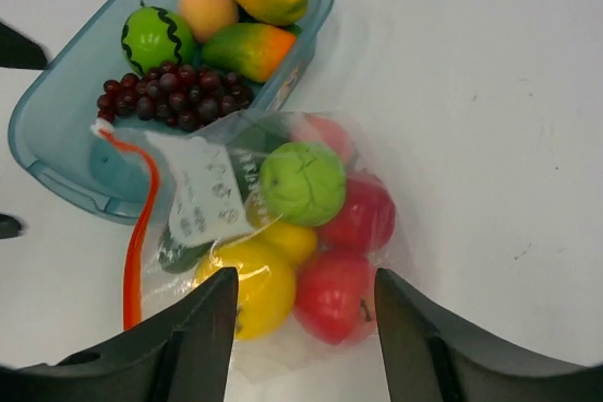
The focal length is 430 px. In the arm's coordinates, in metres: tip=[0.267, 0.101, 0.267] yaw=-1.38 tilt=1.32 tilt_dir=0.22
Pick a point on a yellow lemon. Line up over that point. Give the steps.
Yellow lemon: pixel (265, 272)
Going straight down, the gripper lands at: (346, 368)
Error right in the picture ≈ -0.047 m
Error up in the picture ≈ 0.051 m
Picture right, in the arm's axes = (cos(yaw), sin(yaw)) = (cos(-1.38), sin(-1.38)) = (0.190, -0.982)
Picture up, in the arm's axes = (-sin(yaw), cos(yaw)) = (0.982, 0.190)
Move = error right × picture right + error up × picture up = -0.047 × (0.190, -0.982) + 0.051 × (0.982, 0.190) = (0.041, 0.056) m
Goal = tip + move = (0.267, 0.101) + (0.041, 0.056) = (0.308, 0.157) m
Length of the move = √(0.041² + 0.056²) = 0.069 m
Lined up to begin with (within 0.02 m)? 0.069 ≥ 0.02, so no
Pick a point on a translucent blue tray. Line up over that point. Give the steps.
Translucent blue tray: pixel (55, 146)
Going straight down, the gripper lands at: (346, 368)
Error right in the picture ≈ -0.305 m
Error up in the picture ≈ 0.230 m
Picture right, in the arm's axes = (cos(yaw), sin(yaw)) = (cos(-1.38), sin(-1.38)) = (0.190, -0.982)
Picture up, in the arm's axes = (-sin(yaw), cos(yaw)) = (0.982, 0.190)
Move = error right × picture right + error up × picture up = -0.305 × (0.190, -0.982) + 0.230 × (0.982, 0.190) = (0.168, 0.343) m
Goal = tip + move = (0.267, 0.101) + (0.168, 0.343) = (0.435, 0.444) m
Length of the move = √(0.168² + 0.343²) = 0.382 m
Lined up to begin with (within 0.02 m)? 0.382 ≥ 0.02, so no
